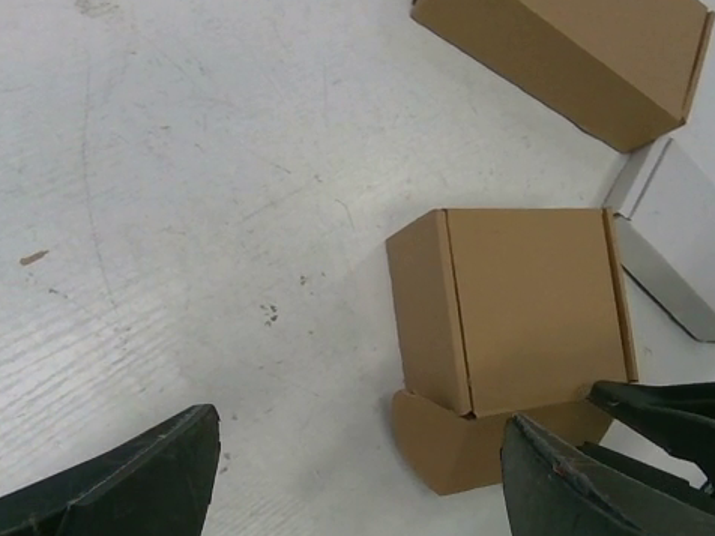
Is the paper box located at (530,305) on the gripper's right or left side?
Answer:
Right for the paper box located at (530,305).
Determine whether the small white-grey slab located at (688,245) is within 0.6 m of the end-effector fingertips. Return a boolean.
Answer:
True
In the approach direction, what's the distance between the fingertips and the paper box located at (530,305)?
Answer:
About 130 mm, forward only.
